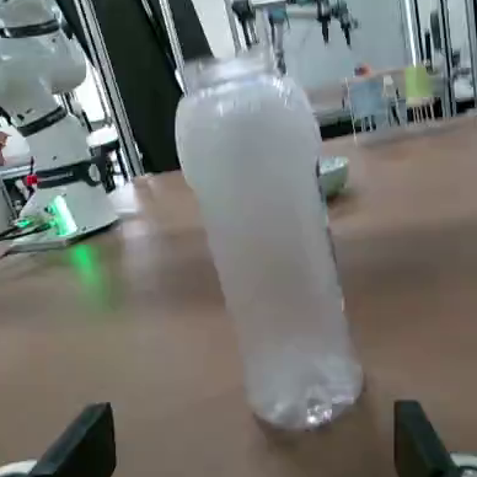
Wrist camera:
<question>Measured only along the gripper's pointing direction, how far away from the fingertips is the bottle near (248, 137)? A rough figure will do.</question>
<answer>12 cm</answer>
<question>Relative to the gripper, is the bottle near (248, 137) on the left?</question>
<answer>Yep</answer>
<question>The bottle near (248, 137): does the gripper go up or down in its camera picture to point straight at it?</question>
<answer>Up</answer>
